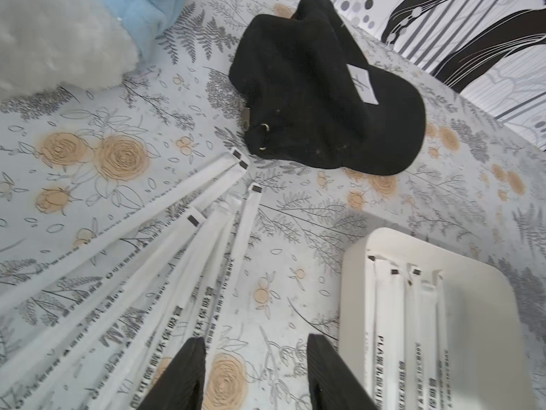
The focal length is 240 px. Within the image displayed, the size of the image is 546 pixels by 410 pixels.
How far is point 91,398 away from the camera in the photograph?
0.134 metres

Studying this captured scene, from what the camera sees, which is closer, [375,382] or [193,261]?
[193,261]

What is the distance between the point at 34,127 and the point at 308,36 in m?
0.214

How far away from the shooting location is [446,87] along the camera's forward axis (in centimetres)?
43.1

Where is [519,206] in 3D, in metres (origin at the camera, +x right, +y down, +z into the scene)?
(0.374, 0.002, 0.403)

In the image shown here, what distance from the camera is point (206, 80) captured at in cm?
23.8

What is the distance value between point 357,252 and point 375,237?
0.91 inches

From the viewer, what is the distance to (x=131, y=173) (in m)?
0.183

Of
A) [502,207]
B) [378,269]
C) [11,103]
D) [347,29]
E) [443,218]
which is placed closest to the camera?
[11,103]

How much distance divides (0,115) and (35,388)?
0.566 feet

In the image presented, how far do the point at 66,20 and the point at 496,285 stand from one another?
0.397 metres

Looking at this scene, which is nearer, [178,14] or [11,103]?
[11,103]

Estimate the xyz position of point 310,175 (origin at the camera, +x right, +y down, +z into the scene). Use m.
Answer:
(0.038, -0.028, 0.257)

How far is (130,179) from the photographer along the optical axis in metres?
0.181

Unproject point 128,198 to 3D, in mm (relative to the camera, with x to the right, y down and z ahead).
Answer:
(-112, -4, 176)

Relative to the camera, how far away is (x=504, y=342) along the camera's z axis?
254 mm

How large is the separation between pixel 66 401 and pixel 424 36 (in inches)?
23.09

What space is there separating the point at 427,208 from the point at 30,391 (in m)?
0.390

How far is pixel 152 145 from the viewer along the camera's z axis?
0.644ft

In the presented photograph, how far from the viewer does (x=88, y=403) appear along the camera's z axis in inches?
5.21

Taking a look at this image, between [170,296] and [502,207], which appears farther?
[502,207]

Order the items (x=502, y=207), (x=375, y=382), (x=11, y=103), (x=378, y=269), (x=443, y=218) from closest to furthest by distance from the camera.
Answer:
(x=11, y=103), (x=375, y=382), (x=378, y=269), (x=443, y=218), (x=502, y=207)

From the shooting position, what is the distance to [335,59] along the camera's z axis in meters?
0.191
